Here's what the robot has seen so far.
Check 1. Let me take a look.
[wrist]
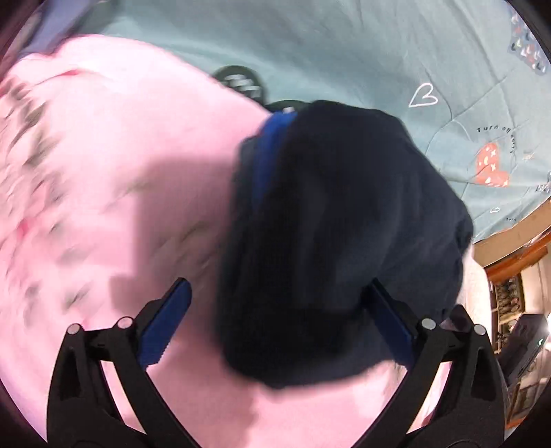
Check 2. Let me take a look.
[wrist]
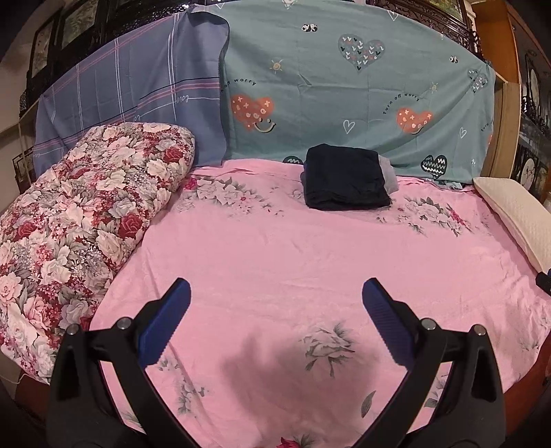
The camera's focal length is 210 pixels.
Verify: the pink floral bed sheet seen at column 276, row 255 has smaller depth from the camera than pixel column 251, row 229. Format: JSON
{"result": true}
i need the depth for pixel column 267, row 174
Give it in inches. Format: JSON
{"result_in": 26.5}
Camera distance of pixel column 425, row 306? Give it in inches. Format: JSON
{"result_in": 11.0}
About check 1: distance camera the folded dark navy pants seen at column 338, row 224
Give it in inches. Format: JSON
{"result_in": 3.8}
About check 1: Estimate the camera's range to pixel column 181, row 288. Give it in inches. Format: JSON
{"result_in": 3.9}
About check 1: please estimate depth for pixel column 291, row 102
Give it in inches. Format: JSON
{"result_in": 8.7}
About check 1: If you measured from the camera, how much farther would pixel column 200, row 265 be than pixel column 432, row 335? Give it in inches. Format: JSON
{"result_in": 3.4}
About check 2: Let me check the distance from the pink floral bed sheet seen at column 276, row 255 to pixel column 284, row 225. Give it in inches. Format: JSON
{"result_in": 3.9}
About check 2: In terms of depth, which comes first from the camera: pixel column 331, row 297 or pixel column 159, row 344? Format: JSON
{"result": "pixel column 159, row 344"}
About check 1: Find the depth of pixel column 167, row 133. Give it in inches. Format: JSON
{"result_in": 5.9}
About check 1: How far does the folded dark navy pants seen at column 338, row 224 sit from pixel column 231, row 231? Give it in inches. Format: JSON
{"result_in": 3.4}
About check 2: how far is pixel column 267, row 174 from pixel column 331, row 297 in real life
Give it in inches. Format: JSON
{"result_in": 18.1}
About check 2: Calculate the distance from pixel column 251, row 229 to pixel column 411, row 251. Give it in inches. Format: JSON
{"result_in": 14.4}
